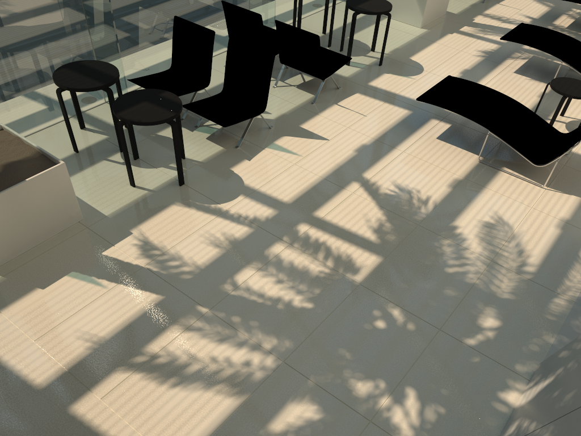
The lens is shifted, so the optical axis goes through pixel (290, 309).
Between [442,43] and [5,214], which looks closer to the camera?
[5,214]

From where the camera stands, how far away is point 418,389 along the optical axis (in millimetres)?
3853

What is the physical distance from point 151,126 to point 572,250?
16.5 ft

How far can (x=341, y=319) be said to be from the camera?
427 cm

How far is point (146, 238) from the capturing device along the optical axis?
4802 mm

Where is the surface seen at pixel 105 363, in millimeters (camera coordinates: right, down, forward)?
(-1436, 411, 3845)

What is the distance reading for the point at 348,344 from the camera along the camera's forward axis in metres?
4.10

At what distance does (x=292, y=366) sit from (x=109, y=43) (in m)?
4.46

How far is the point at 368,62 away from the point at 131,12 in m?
3.56

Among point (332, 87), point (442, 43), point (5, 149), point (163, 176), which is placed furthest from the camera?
point (442, 43)

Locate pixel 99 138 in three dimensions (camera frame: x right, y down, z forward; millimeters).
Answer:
(-2280, -2039, 5890)

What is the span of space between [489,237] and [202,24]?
16.7ft

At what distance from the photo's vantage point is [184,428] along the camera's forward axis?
3524 mm

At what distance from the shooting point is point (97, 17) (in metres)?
5.56

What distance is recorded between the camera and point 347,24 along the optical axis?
28.6ft

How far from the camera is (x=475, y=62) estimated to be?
7964mm

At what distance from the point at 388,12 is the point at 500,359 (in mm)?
5593

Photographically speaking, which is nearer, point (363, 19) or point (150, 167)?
point (150, 167)

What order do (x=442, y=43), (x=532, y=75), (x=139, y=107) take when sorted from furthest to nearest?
(x=442, y=43) > (x=532, y=75) > (x=139, y=107)

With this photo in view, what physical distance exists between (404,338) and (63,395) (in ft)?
8.89

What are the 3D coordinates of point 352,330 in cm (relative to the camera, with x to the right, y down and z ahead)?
(53, 17, 420)

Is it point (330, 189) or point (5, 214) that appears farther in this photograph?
point (330, 189)

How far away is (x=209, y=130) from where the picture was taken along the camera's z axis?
20.2 feet
